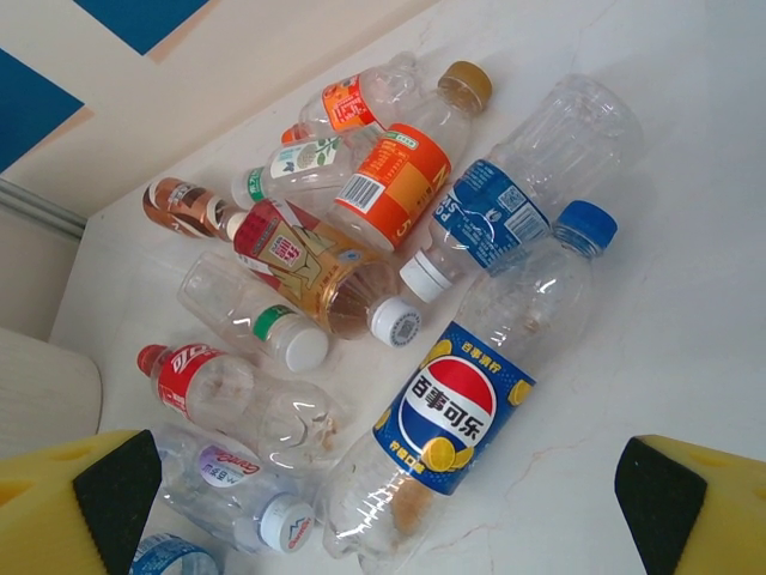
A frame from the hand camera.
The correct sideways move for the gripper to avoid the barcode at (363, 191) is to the right.
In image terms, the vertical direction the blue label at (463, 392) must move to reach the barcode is up.
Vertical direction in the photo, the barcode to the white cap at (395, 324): down.
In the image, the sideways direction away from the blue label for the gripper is left.
